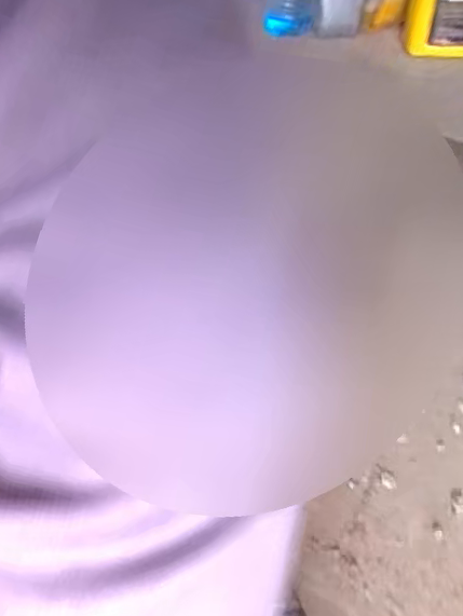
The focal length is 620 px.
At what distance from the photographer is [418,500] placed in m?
0.560

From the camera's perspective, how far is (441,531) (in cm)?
53.9

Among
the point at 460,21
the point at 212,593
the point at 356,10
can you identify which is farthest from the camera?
the point at 356,10

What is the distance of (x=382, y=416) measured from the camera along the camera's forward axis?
619mm

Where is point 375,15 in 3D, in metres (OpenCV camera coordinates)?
(0.313, -0.637, 1.357)

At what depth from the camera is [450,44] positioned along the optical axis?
1336mm

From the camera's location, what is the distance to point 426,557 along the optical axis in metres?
0.522

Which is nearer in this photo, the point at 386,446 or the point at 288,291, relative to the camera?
the point at 386,446

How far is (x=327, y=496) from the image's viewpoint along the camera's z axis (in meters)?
0.562

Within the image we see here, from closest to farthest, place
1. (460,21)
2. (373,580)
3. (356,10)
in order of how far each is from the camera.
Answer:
(373,580) < (460,21) < (356,10)

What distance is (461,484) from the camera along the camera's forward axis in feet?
1.877

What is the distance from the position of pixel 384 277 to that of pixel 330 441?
256 millimetres

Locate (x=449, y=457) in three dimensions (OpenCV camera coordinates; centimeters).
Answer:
(21.1, 14.5, 59.5)

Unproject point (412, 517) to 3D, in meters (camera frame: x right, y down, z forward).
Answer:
(0.162, 0.187, 0.549)

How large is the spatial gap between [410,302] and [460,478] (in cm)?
22.9

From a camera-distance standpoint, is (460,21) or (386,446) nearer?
(386,446)

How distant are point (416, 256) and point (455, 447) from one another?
11.49 inches

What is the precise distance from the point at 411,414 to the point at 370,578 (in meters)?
0.176

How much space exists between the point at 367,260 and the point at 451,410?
24.9 centimetres

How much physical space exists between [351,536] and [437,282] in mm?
361

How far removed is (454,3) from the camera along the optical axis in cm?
127.5

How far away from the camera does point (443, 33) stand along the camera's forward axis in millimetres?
1342

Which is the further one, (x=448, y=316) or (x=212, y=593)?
(x=448, y=316)
